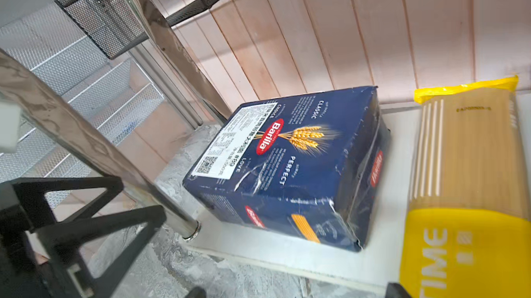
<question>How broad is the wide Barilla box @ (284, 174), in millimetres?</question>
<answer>~196 millimeters</answer>
